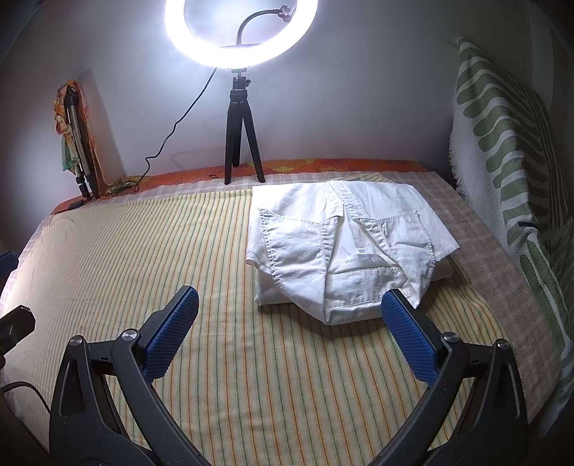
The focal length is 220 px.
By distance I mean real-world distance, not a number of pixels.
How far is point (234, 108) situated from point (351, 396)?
0.441 metres

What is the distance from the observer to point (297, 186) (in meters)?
0.323

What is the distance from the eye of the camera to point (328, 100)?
41.2 centimetres

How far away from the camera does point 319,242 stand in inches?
9.43

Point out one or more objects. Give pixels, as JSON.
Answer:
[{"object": "ring light", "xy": [241, 33]}]

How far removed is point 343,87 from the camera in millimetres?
391

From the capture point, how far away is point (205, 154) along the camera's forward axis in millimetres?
453

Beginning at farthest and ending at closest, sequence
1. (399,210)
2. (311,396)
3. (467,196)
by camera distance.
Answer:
(467,196)
(399,210)
(311,396)

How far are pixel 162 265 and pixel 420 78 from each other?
0.645m

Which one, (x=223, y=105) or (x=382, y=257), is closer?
(x=382, y=257)

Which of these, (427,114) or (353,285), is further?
(427,114)

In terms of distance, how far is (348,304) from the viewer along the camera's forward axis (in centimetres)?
19.3

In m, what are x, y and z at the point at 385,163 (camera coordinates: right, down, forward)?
(0.241, -0.158, 0.494)

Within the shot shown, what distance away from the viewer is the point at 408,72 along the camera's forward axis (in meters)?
0.355

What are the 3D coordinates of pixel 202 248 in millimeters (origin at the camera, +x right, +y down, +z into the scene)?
(-123, 30, 299)

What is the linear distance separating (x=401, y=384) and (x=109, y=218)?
554 millimetres

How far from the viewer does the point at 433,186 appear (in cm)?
41.2

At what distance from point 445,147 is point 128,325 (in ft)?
2.615
